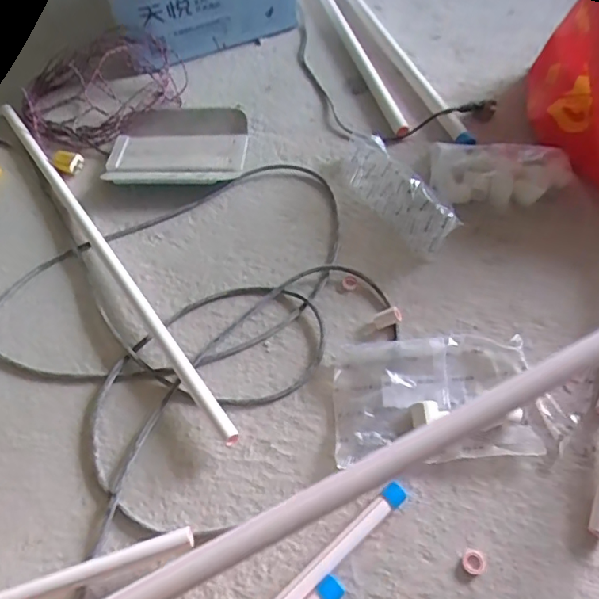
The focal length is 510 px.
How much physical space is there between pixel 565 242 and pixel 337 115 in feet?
1.463

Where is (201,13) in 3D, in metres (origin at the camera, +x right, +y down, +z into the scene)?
(-0.193, -0.564, 1.005)

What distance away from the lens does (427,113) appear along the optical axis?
0.938 m

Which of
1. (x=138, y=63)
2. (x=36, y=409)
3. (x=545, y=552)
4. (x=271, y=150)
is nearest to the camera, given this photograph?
(x=545, y=552)

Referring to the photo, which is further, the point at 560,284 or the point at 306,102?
the point at 306,102

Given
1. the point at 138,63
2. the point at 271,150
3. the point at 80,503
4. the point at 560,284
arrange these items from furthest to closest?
1. the point at 138,63
2. the point at 271,150
3. the point at 560,284
4. the point at 80,503

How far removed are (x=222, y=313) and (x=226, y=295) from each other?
0.094ft

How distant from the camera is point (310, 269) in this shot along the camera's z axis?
2.440 feet

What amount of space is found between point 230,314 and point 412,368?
0.844ft

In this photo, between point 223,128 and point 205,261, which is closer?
point 205,261

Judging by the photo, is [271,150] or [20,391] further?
[271,150]

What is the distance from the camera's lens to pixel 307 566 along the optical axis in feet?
1.749

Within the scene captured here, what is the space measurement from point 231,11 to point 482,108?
21.06 inches

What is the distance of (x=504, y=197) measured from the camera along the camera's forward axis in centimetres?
79.1

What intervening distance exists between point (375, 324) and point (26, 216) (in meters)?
0.605

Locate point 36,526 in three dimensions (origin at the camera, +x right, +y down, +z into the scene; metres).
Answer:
(-0.294, 0.254, 0.582)

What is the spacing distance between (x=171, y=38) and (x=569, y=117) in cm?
75.2

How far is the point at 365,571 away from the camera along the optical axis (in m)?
0.531

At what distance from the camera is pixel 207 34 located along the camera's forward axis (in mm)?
1041

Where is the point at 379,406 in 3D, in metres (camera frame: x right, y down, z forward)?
(0.096, 0.128, 0.619)

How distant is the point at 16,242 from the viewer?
2.703 ft

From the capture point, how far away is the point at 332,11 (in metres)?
1.082

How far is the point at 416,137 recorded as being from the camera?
89.8cm
